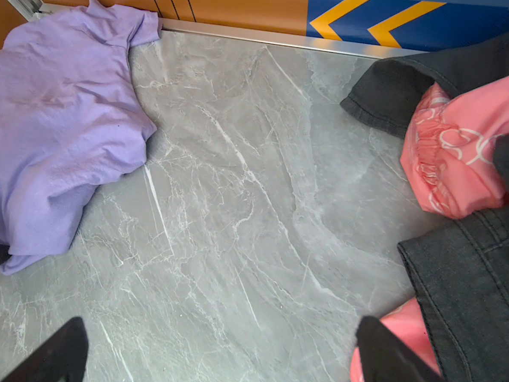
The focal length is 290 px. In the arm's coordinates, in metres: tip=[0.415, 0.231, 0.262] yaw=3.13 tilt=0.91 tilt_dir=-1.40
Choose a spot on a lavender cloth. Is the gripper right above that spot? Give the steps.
Lavender cloth: pixel (51, 117)
Going straight down, the gripper lands at: (271, 312)
Error right in the picture ≈ -0.303 m
Error up in the picture ≈ 0.248 m
Picture right, in the arm's axes = (cos(yaw), sin(yaw)) = (cos(3.13), sin(3.13)) = (-1.000, 0.012)
Picture up, in the arm's axes = (-sin(yaw), cos(yaw)) = (-0.012, -1.000)
Move = error right × picture right + error up × picture up = -0.303 × (-1.000, 0.012) + 0.248 × (-0.012, -1.000) = (0.300, -0.252) m
Goal = tip + move = (0.415, 0.231) + (0.300, -0.252) = (0.715, -0.021) m
Length of the move = √(0.300² + (-0.252)²) = 0.392 m
Lined up (within 0.02 m)? 0.392 ≥ 0.02, so no
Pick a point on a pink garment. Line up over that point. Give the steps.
Pink garment: pixel (465, 140)
Going straight down, the gripper lands at: (271, 312)
Error right in the picture ≈ 0.190 m
Error up in the picture ≈ 0.133 m
Picture right, in the arm's axes = (cos(yaw), sin(yaw)) = (cos(3.13), sin(3.13)) = (-1.000, 0.012)
Picture up, in the arm's axes = (-sin(yaw), cos(yaw)) = (-0.012, -1.000)
Move = error right × picture right + error up × picture up = 0.190 × (-1.000, 0.012) + 0.133 × (-0.012, -1.000) = (-0.192, -0.131) m
Goal = tip + move = (0.415, 0.231) + (-0.192, -0.131) = (0.223, 0.100) m
Length of the move = √((-0.192)² + (-0.131)²) = 0.232 m
Lined up before moving (within 0.02 m)? 0.232 ≥ 0.02, so no
